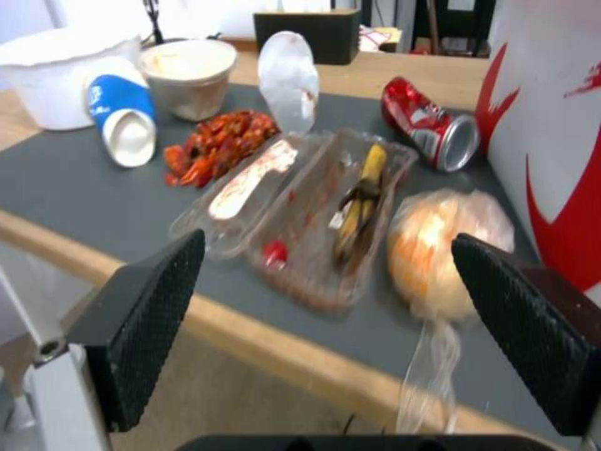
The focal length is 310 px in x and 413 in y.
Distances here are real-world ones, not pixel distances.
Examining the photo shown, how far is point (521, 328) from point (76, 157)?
539 mm

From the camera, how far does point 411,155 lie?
1.090ft

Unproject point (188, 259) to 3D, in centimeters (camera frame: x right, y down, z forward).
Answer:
(-4.0, 0.9, 10.9)

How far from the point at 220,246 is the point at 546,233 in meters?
0.265

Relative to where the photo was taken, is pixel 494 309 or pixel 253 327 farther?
pixel 253 327

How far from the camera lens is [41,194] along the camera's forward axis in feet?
1.239

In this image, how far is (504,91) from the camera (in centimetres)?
30.2

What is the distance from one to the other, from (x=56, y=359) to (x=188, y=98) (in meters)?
0.441

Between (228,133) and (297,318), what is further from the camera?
(228,133)

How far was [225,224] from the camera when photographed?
0.297 metres

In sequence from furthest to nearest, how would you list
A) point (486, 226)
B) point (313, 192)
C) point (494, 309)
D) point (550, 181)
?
1. point (313, 192)
2. point (550, 181)
3. point (486, 226)
4. point (494, 309)

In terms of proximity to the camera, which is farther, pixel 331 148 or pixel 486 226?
pixel 331 148

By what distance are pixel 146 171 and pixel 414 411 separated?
1.212 ft

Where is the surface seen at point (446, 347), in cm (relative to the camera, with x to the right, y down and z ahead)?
(9.9, 6.3, 20.5)

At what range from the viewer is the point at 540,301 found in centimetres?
7.9

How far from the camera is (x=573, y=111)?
0.676ft

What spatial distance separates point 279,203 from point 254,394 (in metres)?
0.928

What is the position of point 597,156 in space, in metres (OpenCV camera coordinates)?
(0.184, -0.032, 0.186)

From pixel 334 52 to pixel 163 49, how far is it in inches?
13.83

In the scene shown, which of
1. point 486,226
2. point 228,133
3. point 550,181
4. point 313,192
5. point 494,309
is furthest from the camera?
point 228,133

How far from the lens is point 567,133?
211 millimetres

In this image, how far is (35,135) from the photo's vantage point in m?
0.512

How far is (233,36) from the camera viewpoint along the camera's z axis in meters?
0.836
